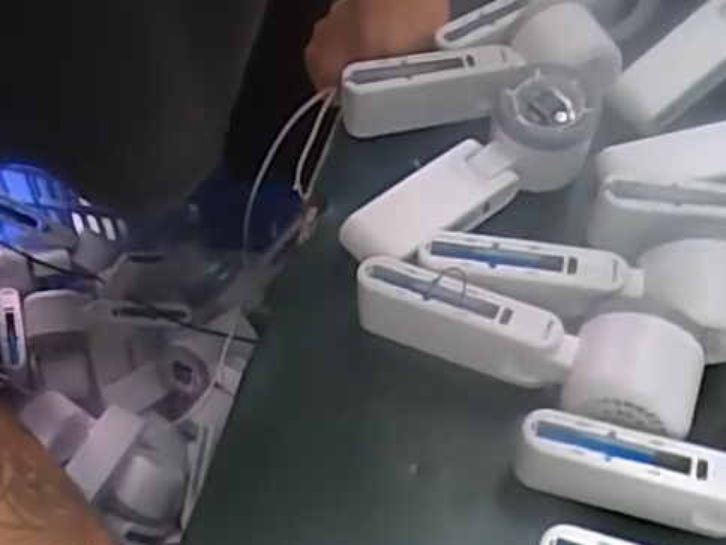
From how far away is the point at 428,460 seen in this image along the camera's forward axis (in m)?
0.40

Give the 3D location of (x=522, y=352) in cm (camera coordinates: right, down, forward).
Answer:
(7.4, 3.8, 40.7)

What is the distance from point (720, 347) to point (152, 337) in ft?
1.85

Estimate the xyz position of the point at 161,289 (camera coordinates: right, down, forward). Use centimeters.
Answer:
(-21.7, 1.9, 92.4)

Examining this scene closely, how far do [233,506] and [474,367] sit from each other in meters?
0.13

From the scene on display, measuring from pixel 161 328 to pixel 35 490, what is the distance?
523mm

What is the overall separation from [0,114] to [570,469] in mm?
289

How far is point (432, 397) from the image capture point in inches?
16.37

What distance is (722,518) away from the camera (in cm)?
38.0

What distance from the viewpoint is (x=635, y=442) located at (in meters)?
0.38

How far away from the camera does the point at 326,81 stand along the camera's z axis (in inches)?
22.06

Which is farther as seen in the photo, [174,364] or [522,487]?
[174,364]

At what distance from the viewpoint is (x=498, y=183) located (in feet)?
1.55

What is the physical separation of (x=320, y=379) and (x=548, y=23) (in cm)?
25.3

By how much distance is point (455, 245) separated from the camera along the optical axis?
43.7 cm

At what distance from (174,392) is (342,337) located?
444 mm

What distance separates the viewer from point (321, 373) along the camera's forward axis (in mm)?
414

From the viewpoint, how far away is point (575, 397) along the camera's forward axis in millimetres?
393

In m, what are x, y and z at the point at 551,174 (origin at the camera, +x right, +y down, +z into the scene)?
(0.103, -0.052, 0.486)

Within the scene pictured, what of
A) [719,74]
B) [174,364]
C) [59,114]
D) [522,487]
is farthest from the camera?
[174,364]

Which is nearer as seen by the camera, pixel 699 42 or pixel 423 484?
pixel 423 484

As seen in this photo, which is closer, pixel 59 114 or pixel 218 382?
pixel 59 114

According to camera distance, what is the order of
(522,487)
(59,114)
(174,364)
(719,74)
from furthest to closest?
(174,364) → (719,74) → (522,487) → (59,114)
